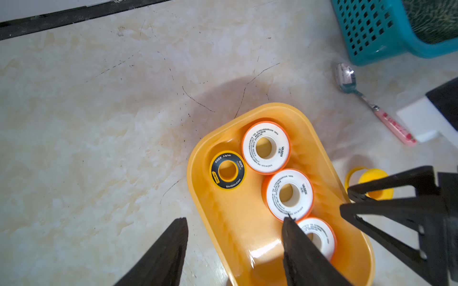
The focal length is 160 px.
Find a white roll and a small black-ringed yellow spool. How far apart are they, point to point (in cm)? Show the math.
White roll: at (268, 130), depth ≈ 23.0 cm
Small black-ringed yellow spool: at (228, 164), depth ≈ 23.5 cm
Offset across the image ≈ 7.3 cm
Depth offset = 23.5 − 23.0 = 0.5 cm
Total distance = √(offset across the image² + depth offset²) = √(7.3² + 0.5²) = 7.3 cm
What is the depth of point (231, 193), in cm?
24.2
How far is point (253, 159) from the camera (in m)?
0.226
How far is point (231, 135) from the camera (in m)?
0.245
